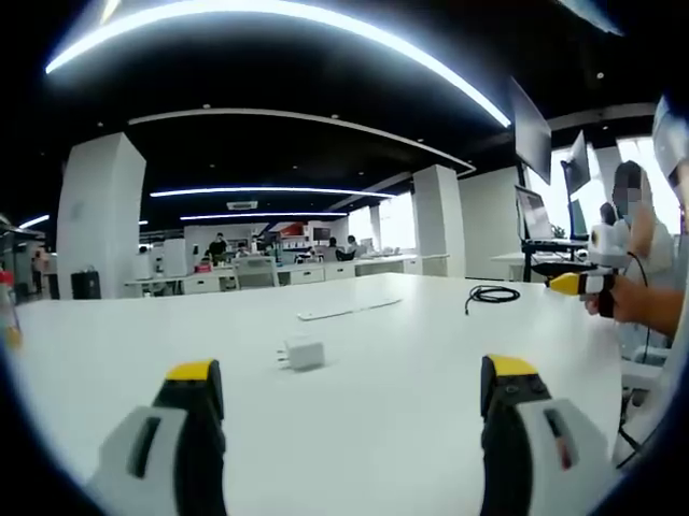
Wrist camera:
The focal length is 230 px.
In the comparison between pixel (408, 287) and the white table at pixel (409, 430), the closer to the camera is the white table at pixel (409, 430).
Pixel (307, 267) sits 105.3 in from the camera.
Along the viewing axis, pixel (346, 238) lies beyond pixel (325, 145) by 106.3 in.
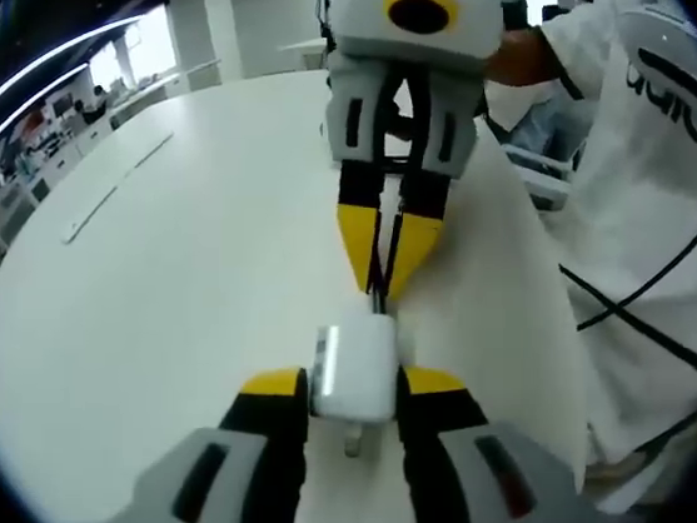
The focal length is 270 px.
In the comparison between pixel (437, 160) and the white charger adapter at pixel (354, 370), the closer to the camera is the white charger adapter at pixel (354, 370).
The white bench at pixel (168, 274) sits 7.1 in from the camera.
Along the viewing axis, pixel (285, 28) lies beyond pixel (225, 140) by 114.0 in.
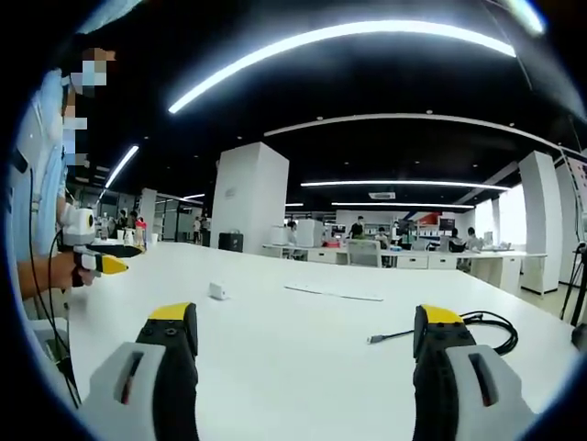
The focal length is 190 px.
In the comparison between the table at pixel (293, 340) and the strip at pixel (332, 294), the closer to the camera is the table.
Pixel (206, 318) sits 11.5 in from the camera.
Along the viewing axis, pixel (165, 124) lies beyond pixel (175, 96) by 25.2 in.
